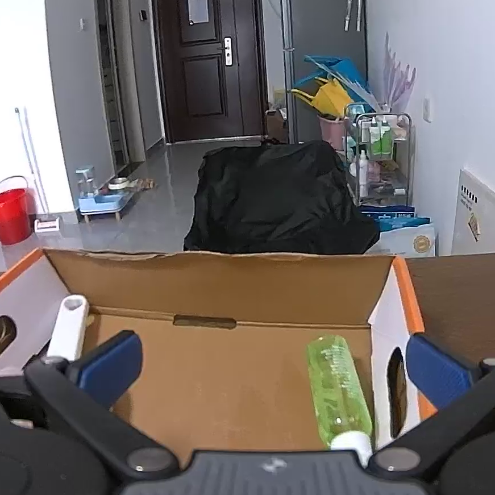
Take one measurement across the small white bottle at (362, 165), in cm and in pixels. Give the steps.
Physical span ≈ 21.9 cm
Edges: (362, 149), (362, 197)
Span in the image = 197 - 149 = 48 px
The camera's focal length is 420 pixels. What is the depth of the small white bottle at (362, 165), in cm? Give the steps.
Distance from the camera = focal length × physical span / span in the image = 420 × 21.9 / 48 = 191.6 cm
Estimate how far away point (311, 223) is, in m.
1.442
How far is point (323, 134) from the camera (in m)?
2.629
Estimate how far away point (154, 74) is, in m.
4.290
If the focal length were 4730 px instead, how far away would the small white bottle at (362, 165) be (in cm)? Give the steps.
Distance from the camera = focal length × physical span / span in the image = 4730 × 21.9 / 48 = 2158.1 cm
